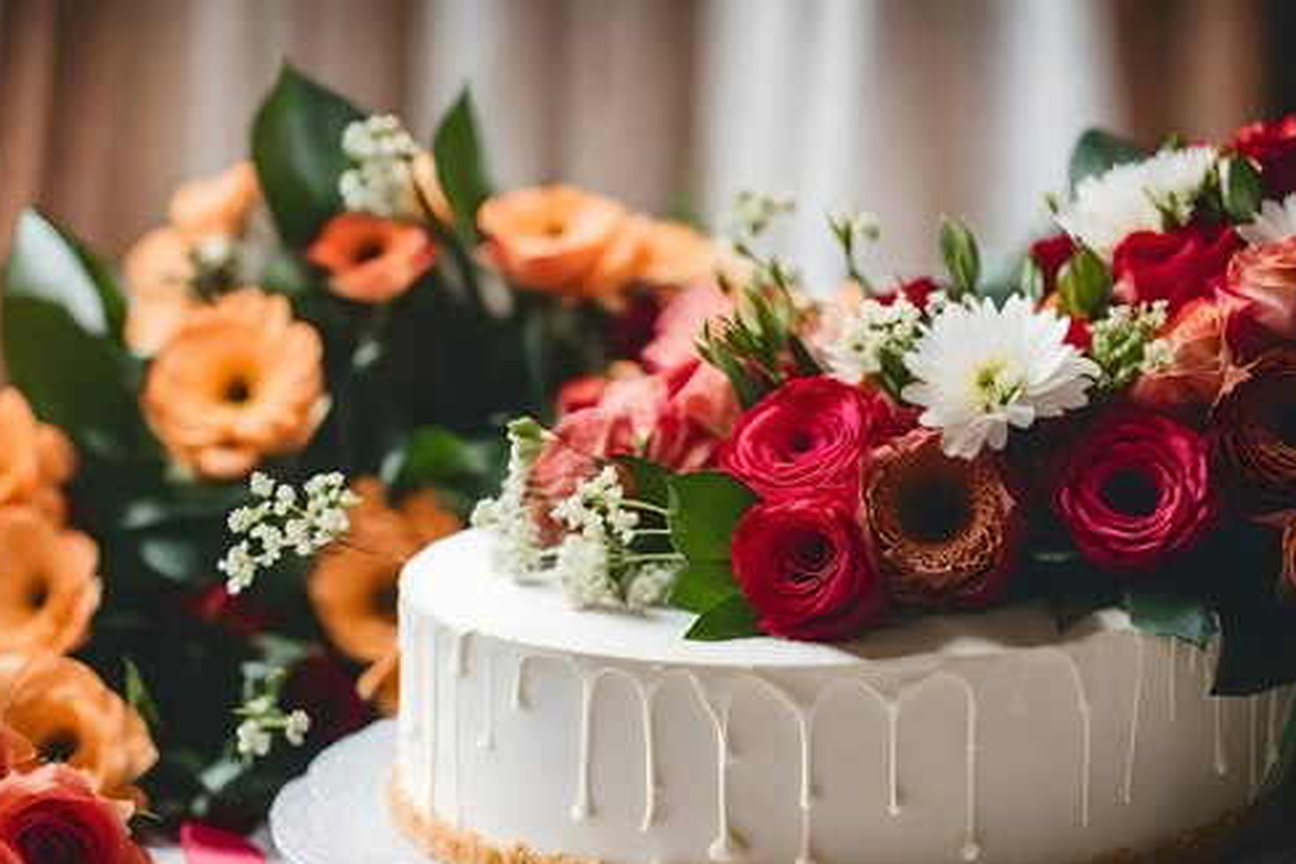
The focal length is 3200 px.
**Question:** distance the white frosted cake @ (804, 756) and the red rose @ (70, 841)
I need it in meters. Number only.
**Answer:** 0.235

